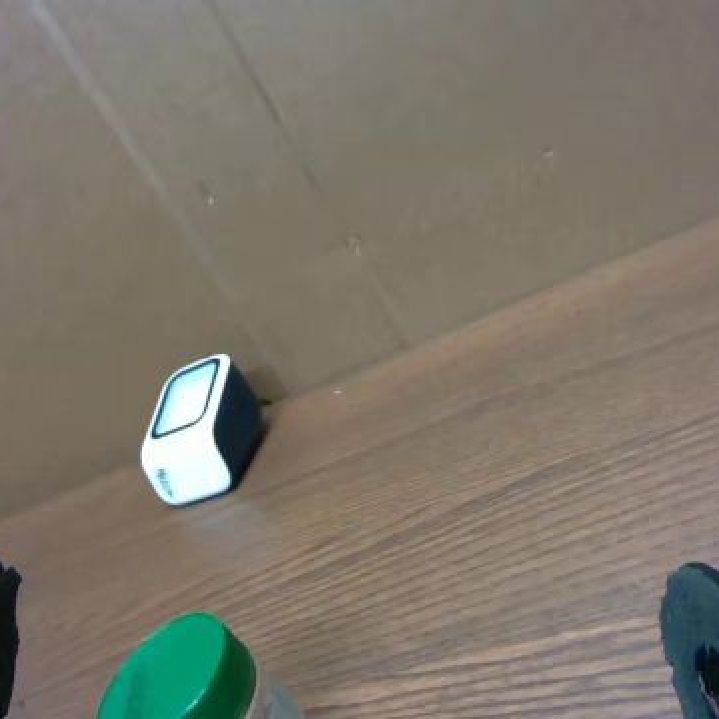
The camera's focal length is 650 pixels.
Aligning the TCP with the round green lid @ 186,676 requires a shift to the left.
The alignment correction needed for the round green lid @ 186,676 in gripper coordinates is 72 mm to the left and 163 mm down.
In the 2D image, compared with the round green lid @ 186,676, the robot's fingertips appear higher.
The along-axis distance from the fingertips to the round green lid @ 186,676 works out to 118 mm.
